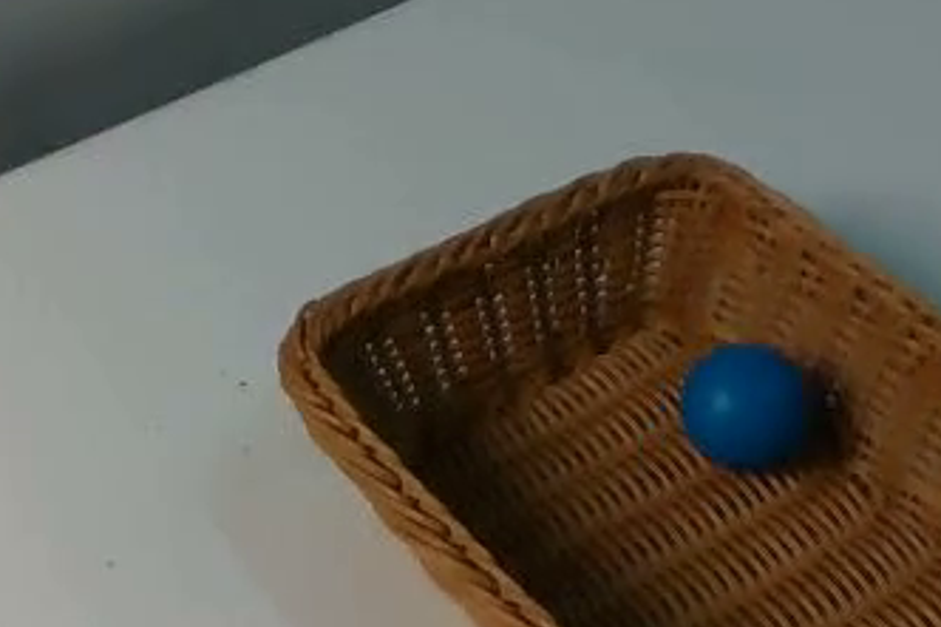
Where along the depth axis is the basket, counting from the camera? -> 524 mm
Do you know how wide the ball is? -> 45 mm
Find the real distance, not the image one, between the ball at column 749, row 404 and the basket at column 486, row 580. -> 130 mm
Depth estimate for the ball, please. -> 595 mm
